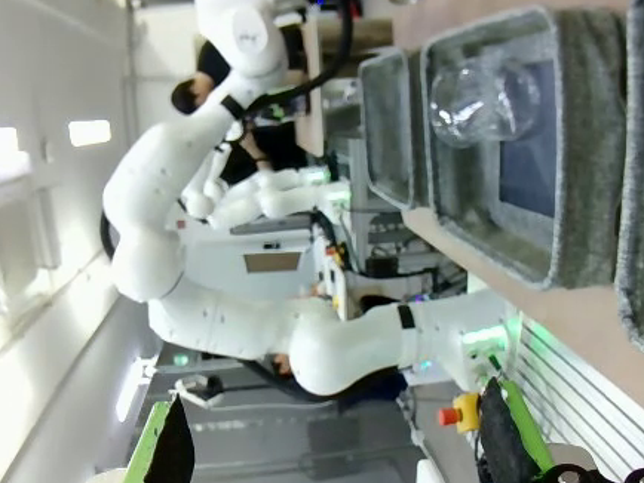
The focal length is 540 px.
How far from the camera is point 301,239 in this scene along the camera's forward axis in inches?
138.92

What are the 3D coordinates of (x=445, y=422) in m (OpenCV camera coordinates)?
(0.258, 0.375, 1.065)

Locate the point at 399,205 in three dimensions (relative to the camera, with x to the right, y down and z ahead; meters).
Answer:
(0.112, -0.052, 0.775)

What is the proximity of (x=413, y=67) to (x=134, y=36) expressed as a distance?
602.0cm

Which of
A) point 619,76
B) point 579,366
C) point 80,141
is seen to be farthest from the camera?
point 80,141

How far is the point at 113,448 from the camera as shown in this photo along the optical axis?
411.3 cm

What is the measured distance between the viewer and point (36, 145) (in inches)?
129.16

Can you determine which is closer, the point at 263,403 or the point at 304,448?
the point at 304,448

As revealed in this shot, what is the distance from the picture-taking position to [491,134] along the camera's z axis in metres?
0.536

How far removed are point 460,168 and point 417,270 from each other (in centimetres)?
196.8

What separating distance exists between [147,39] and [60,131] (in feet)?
8.466

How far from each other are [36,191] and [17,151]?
1.038ft

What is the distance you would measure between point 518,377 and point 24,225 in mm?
3034

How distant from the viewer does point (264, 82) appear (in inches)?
33.47

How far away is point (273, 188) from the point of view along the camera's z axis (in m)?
2.488

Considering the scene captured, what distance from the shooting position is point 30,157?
10.430ft

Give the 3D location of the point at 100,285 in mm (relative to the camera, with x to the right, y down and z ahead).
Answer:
(-1913, 368, 4417)

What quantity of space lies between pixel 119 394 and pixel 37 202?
2.116 metres

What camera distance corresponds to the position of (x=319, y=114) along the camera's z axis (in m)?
2.340

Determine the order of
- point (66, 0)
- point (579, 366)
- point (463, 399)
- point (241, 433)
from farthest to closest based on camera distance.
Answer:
point (241, 433) > point (66, 0) > point (463, 399) > point (579, 366)

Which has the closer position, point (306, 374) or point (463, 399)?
point (306, 374)

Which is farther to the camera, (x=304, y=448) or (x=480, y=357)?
(x=304, y=448)

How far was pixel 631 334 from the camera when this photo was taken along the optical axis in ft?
0.915
